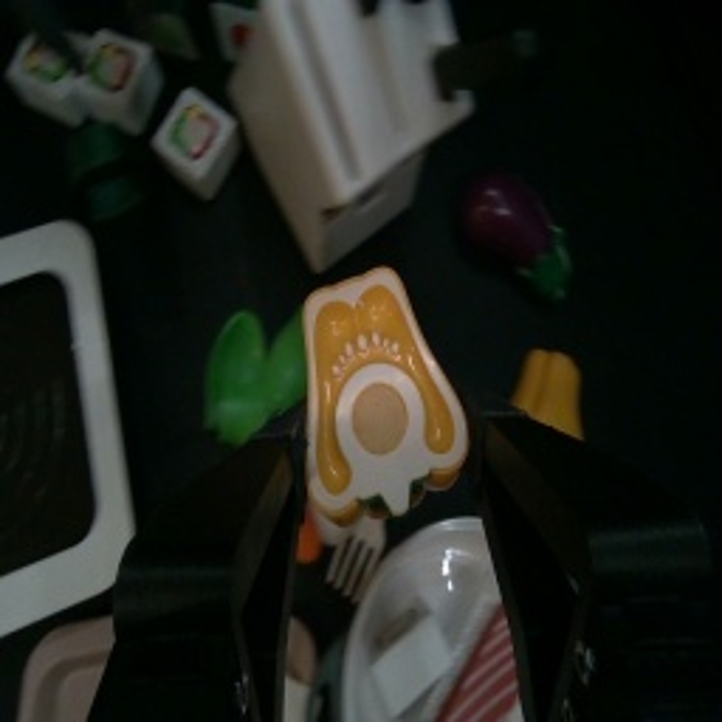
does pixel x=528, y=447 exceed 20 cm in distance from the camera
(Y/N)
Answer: N
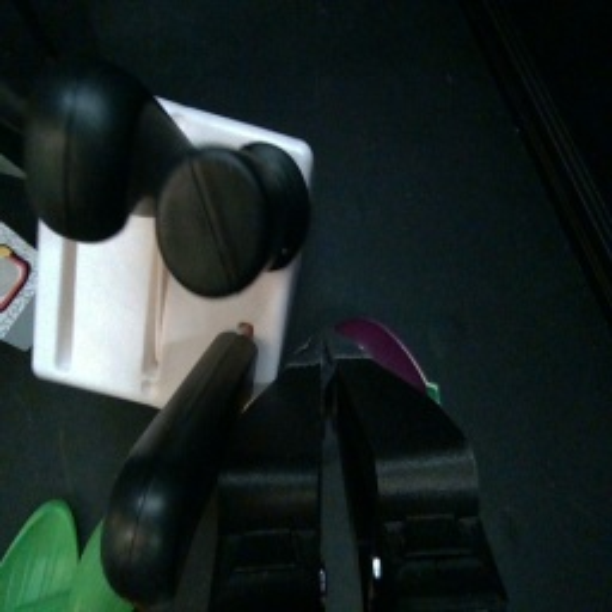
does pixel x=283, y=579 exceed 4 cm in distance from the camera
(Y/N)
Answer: Y
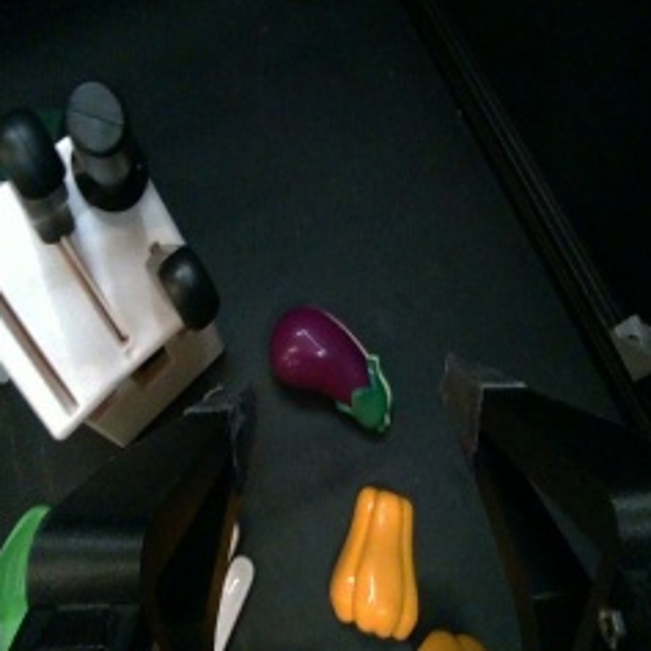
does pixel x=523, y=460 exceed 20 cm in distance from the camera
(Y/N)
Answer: N
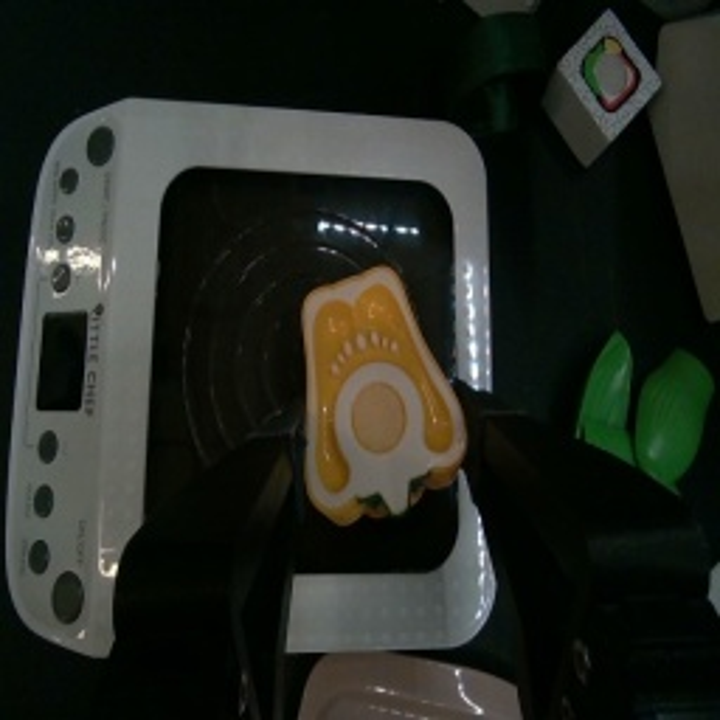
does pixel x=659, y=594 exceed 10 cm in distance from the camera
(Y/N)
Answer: N
